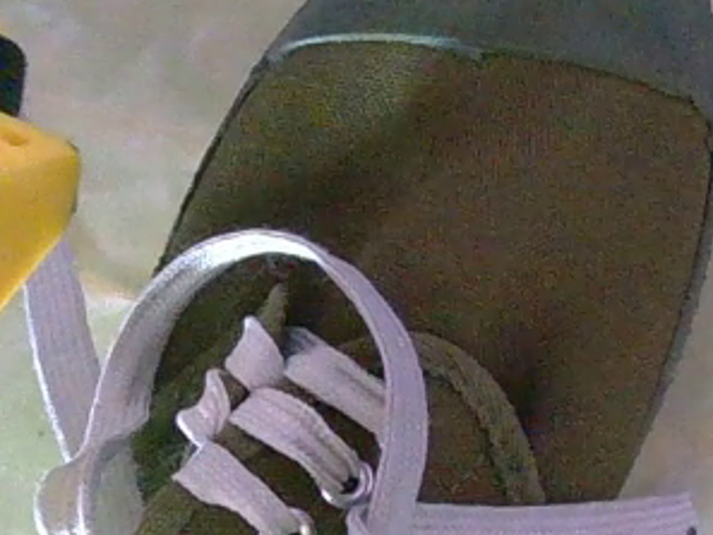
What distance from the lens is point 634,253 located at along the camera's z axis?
0.503ft

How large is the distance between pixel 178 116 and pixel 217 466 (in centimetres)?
11.7

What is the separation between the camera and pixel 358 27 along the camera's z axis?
18.0 cm

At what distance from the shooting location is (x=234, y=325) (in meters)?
0.168

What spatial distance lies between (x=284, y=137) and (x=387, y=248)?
0.035 m

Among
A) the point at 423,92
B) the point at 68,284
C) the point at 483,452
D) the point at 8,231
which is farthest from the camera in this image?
the point at 68,284

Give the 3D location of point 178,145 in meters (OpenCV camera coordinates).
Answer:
(-0.041, -0.028, 0.232)

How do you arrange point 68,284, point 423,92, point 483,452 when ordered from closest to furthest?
1. point 483,452
2. point 423,92
3. point 68,284

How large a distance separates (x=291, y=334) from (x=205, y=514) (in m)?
0.033

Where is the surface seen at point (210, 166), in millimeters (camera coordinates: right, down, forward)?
(-28, -19, 192)

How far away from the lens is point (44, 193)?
0.131 metres

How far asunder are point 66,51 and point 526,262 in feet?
0.471

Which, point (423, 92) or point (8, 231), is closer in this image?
point (8, 231)

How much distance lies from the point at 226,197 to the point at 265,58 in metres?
0.029

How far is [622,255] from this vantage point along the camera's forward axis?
6.04 inches

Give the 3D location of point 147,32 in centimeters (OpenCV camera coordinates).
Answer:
(-4.9, -5.6, 23.9)

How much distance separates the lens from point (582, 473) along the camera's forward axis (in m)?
0.149

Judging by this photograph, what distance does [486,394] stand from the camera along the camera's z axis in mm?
150

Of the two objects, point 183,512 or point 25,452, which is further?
point 25,452

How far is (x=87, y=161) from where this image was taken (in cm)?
23.9

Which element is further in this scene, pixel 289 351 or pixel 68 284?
pixel 68 284

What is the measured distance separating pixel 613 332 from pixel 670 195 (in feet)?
0.084

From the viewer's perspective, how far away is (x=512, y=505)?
0.480 feet
